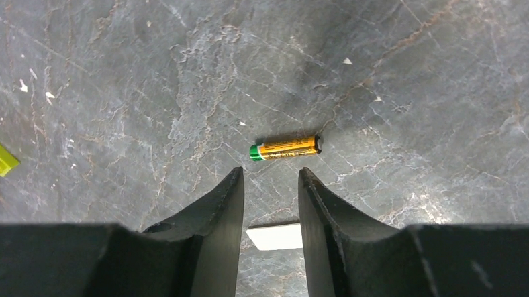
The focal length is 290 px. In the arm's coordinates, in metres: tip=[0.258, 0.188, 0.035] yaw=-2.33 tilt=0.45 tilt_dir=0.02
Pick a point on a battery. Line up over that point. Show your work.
Battery: pixel (302, 146)
Going straight down, the gripper lands at: (284, 149)
Offset right in the picture ~ 0.011 m
Offset up in the picture ~ 0.005 m
Picture right, in the arm's axes = (cos(yaw), sin(yaw)) = (cos(-2.33), sin(-2.33)) = (-0.688, -0.725)
Picture up, in the arm's axes = (-sin(yaw), cos(yaw)) = (0.725, -0.688)
Move = offset right * picture right + offset up * picture up = 0.011 * (-0.688, -0.725) + 0.005 * (0.725, -0.688) = (-0.004, -0.011) m
Target = tip + move = (0.258, 0.188) + (-0.004, -0.011) = (0.254, 0.177) m
Length of the move = sqrt((-0.004)**2 + (-0.011)**2) = 0.012 m
Lined up before moving (within 0.02 m)? 0.012 < 0.02, so yes
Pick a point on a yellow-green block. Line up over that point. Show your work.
Yellow-green block: pixel (6, 165)
Going straight down, the gripper lands at: (284, 149)
Offset right in the picture ~ -0.285 m
Offset up in the picture ~ -0.080 m
Picture right, in the arm's axes = (cos(yaw), sin(yaw)) = (cos(-2.33), sin(-2.33)) = (-0.688, -0.725)
Picture up, in the arm's axes = (-sin(yaw), cos(yaw)) = (0.725, -0.688)
Move = offset right * picture right + offset up * picture up = -0.285 * (-0.688, -0.725) + (-0.080) * (0.725, -0.688) = (0.138, 0.262) m
Target = tip + move = (0.258, 0.188) + (0.138, 0.262) = (0.396, 0.450) m
Length of the move = sqrt(0.138**2 + 0.262**2) = 0.296 m
Lined up before moving (within 0.02 m)? 0.296 >= 0.02, so no
